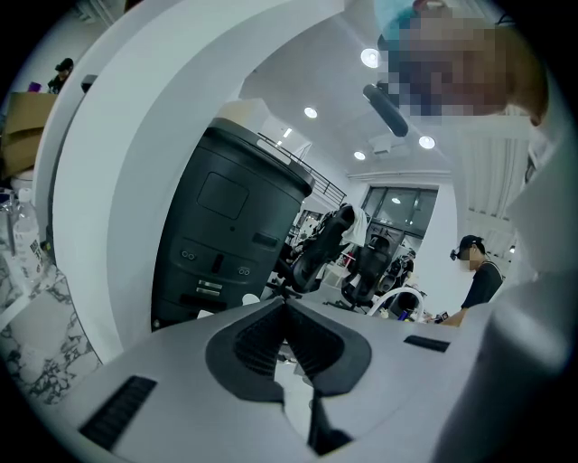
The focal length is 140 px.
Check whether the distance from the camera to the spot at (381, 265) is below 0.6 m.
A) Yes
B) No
B
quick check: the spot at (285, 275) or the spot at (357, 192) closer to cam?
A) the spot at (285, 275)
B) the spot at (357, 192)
A
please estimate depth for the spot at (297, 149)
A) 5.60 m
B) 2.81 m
A
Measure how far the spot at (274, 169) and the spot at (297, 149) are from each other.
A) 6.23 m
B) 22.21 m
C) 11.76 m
A
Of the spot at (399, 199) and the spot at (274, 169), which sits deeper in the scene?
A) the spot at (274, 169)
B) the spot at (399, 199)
B
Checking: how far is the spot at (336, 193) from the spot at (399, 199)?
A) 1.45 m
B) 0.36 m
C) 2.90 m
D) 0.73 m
C
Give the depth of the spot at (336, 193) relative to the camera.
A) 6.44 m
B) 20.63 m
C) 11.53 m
A
